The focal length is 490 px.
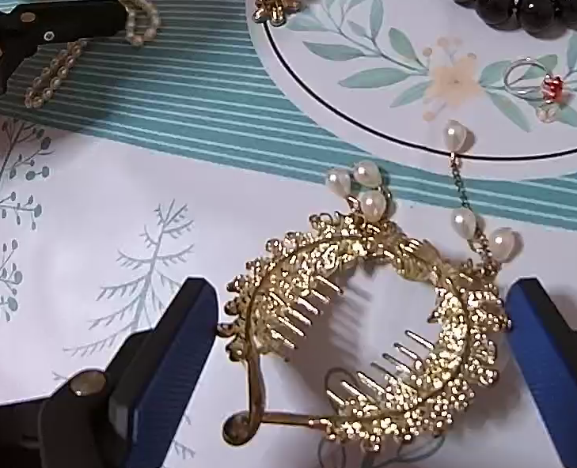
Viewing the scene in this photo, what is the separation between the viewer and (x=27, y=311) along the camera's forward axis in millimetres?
172

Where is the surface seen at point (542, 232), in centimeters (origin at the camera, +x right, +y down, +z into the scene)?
(7.4, 0.2, 12.8)

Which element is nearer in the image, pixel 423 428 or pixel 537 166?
pixel 423 428

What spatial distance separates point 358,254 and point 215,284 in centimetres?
4.7

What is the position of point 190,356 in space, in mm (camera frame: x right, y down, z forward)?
(-22, 28, 106)

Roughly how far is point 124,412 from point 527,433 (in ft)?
0.336

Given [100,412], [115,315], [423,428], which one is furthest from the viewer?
[115,315]

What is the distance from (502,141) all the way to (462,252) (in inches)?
1.53

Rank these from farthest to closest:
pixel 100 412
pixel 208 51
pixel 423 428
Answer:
pixel 208 51 > pixel 423 428 > pixel 100 412

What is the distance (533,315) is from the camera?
97 millimetres

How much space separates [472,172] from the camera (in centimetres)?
14.0

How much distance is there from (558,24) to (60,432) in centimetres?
19.1

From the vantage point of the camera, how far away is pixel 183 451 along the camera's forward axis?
0.140 meters

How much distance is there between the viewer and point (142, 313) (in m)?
0.157

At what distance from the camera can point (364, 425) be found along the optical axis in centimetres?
11.4

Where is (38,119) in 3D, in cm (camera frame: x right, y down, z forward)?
(-12.0, -4.8, 20.2)

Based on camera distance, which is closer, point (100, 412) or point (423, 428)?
point (100, 412)

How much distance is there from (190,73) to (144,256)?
0.074 meters

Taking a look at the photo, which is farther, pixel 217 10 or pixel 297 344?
pixel 217 10

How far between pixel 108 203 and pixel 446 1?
0.489ft

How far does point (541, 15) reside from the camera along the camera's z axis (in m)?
0.137

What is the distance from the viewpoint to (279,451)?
132 millimetres

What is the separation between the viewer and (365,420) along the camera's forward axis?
0.114 m
